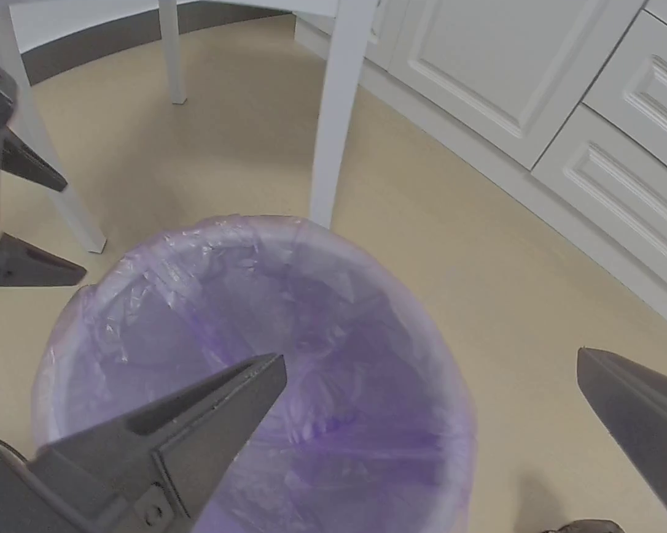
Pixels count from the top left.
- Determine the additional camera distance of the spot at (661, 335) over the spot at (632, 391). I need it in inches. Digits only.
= 15.2
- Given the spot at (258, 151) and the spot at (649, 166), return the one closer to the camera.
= spot at (649, 166)
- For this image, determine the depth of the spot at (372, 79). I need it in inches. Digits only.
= 27.6
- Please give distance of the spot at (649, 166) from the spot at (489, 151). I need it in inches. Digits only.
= 12.6
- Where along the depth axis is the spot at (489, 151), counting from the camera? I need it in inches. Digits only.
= 22.7
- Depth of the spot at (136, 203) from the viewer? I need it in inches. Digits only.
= 19.6
